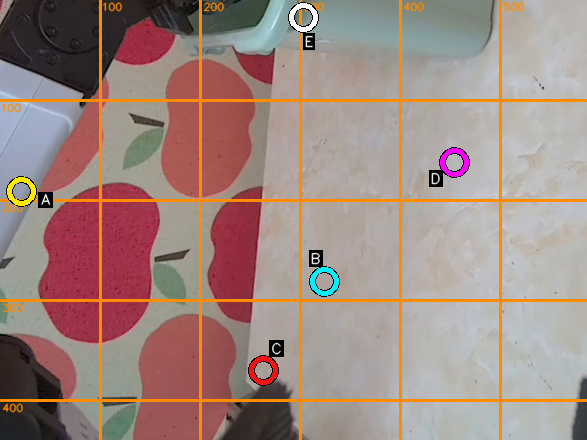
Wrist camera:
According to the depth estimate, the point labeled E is 13.6 inches from the camera.
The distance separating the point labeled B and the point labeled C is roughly 7.8 inches.
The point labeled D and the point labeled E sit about 7.5 inches from each other.
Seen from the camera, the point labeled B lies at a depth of 26.4 inches.
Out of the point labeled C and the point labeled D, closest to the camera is the point labeled D.
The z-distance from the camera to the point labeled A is 14.9 inches.
